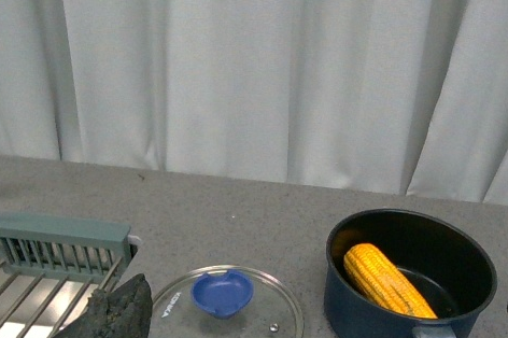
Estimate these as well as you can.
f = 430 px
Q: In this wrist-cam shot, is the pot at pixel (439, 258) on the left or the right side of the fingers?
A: From what I can see, right.
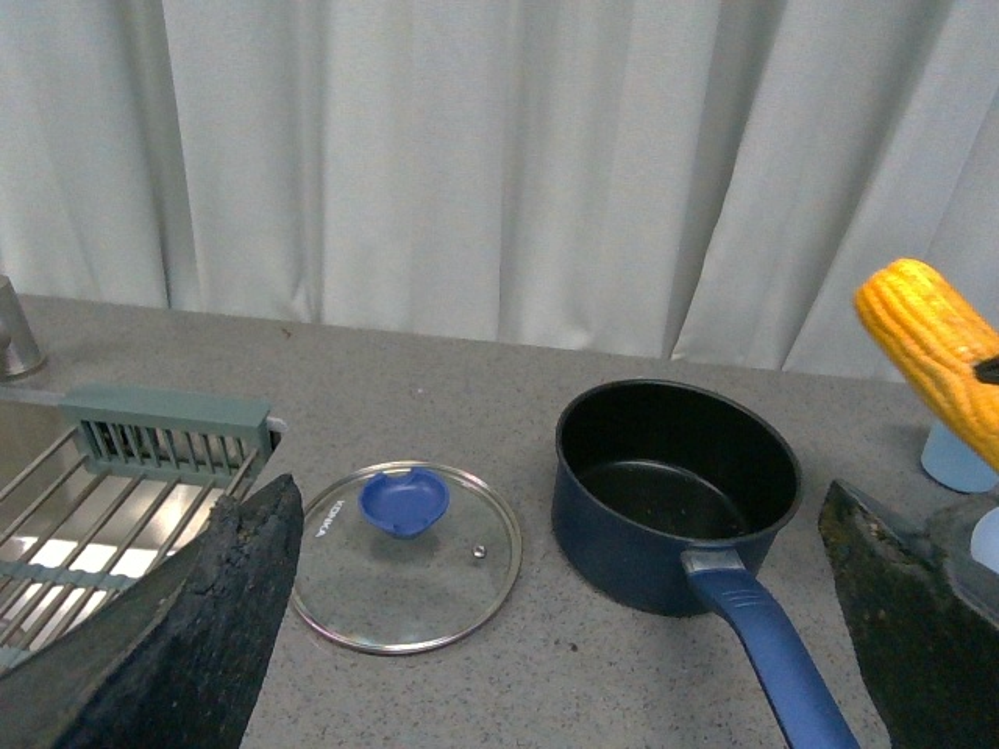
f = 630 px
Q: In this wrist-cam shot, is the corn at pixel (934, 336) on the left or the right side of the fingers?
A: From what I can see, right.
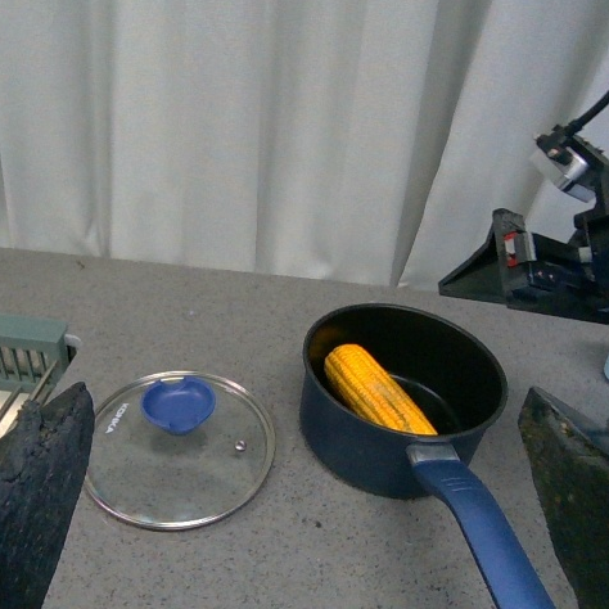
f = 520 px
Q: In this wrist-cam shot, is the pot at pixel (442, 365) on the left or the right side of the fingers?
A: From what I can see, right.
